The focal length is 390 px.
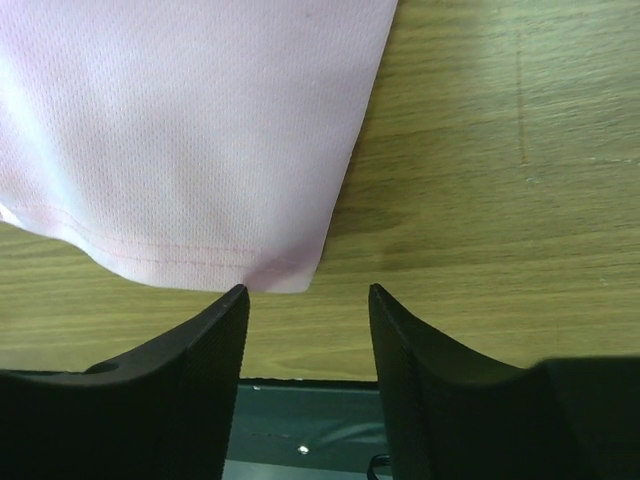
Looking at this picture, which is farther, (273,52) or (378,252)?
(378,252)

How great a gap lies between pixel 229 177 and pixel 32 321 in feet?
0.64

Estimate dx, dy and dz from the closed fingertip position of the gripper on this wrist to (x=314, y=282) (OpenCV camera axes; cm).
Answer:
(0.2, -0.2, 2.1)

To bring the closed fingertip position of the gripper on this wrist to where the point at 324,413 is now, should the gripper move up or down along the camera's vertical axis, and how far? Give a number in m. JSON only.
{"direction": "down", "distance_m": 0.090}

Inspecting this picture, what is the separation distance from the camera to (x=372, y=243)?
0.15m

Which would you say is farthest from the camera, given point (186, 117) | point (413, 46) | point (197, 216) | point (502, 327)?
point (502, 327)

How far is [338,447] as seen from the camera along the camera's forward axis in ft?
0.93

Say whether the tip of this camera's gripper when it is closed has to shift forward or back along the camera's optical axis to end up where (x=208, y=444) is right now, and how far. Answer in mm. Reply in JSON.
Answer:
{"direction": "back", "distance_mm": 55}

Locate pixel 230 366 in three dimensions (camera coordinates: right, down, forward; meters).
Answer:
(-0.027, 0.037, 0.115)

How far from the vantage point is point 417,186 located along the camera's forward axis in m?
0.13

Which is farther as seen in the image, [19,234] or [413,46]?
[19,234]

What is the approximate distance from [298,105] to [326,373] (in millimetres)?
154

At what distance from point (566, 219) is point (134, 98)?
0.14 meters

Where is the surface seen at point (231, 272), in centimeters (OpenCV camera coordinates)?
(-3.7, 1.2, 15.9)

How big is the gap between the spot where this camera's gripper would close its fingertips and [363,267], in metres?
0.03

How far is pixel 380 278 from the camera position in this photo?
161mm

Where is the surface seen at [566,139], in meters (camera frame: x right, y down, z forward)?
(0.070, -0.029, 0.111)

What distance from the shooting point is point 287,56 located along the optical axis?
10.8 cm

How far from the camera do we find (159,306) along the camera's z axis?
20.4 cm

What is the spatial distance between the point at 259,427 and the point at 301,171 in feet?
0.73

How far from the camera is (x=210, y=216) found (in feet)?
0.47

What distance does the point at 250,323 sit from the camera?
199mm

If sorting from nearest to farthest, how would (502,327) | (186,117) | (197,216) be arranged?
1. (186,117)
2. (197,216)
3. (502,327)

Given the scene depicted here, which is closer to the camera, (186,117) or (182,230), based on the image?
(186,117)

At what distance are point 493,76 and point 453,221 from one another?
49mm

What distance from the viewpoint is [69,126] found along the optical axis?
4.89 inches
